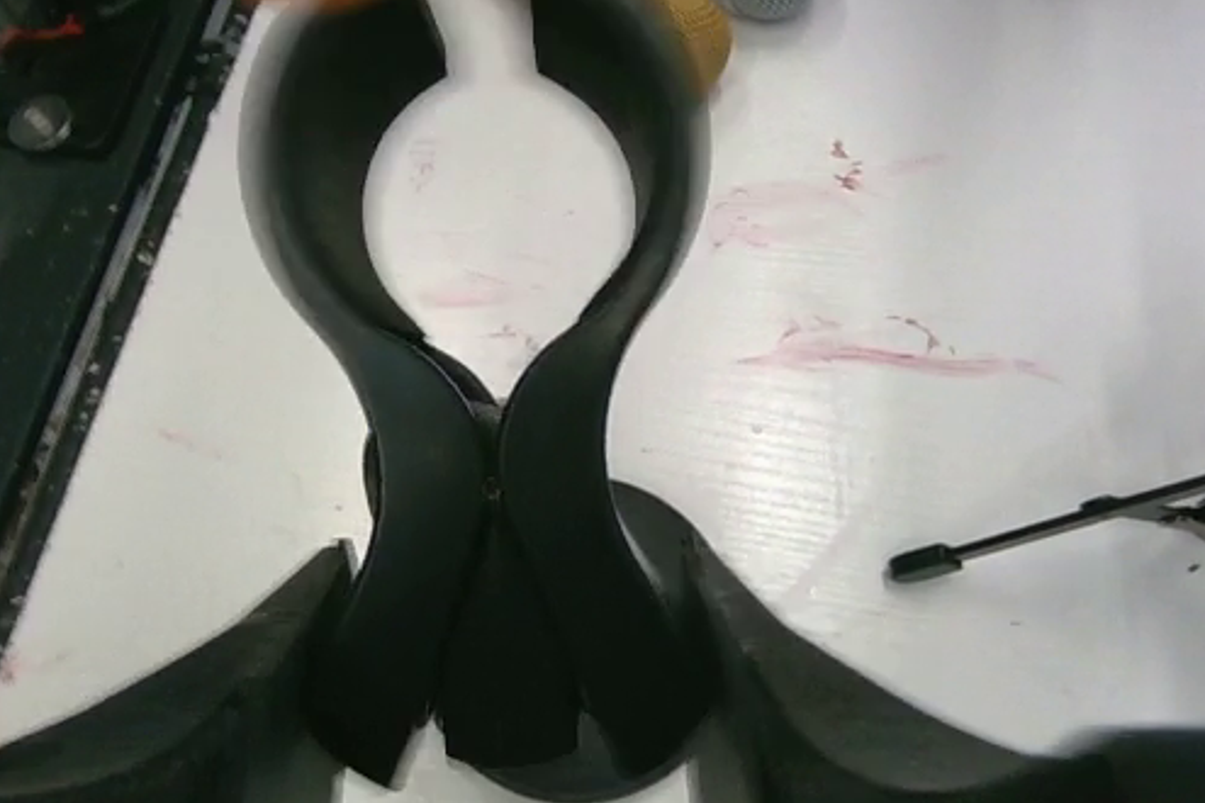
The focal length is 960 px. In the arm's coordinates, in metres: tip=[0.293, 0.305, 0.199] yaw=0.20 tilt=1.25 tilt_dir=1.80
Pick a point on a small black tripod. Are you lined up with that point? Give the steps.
Small black tripod: at (1138, 507)
Going straight down, the gripper lands at: (520, 574)
Error right in the image: about 0.168 m
Error up in the image: about 0.049 m
Image right, in the arm's axes = (cos(yaw), sin(yaw)) = (cos(0.20), sin(0.20)) = (0.980, 0.199)
Image up, in the arm's axes = (-sin(yaw), cos(yaw)) = (-0.199, 0.980)
Move = error right * image right + error up * image up = 0.168 * (0.980, 0.199) + 0.049 * (-0.199, 0.980) = (0.155, 0.081) m
Target = tip + move = (0.293, 0.305) + (0.155, 0.081) = (0.448, 0.386) m
Length of the move = sqrt(0.155^2 + 0.081^2) = 0.175 m
Lined up (within 0.02 m)? 0.175 >= 0.02, so no
